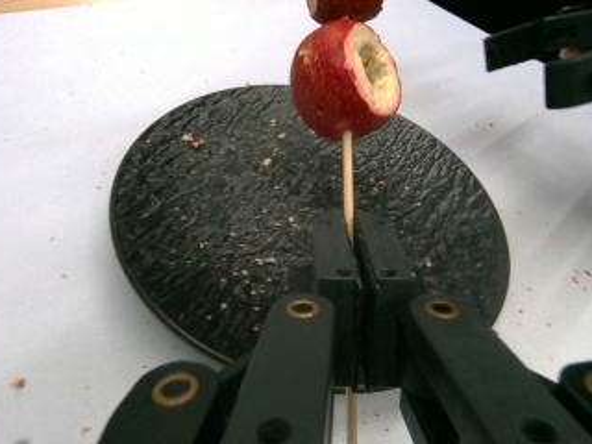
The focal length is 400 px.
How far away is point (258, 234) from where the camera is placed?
20.6cm

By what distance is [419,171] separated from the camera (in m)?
0.26

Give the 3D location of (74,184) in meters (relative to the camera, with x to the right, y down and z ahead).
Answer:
(-0.120, -0.021, 0.220)

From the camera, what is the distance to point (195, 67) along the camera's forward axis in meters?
0.32

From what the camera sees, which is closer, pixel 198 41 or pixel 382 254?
pixel 382 254

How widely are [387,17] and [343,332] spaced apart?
475 millimetres

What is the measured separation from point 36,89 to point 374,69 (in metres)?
0.26

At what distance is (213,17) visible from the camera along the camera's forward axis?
1.252 ft

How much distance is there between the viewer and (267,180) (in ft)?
0.77

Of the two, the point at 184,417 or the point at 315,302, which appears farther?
the point at 315,302

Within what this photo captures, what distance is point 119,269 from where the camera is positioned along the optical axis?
0.625 ft

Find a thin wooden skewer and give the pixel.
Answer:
(345,182)

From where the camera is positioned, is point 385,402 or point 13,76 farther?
point 13,76

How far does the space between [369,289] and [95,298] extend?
0.474 feet

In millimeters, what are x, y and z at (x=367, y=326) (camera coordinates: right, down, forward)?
(15, 21, 81)

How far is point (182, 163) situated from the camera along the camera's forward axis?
222 mm

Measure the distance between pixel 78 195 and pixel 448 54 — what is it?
38.7 cm

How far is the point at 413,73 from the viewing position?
38.1 cm
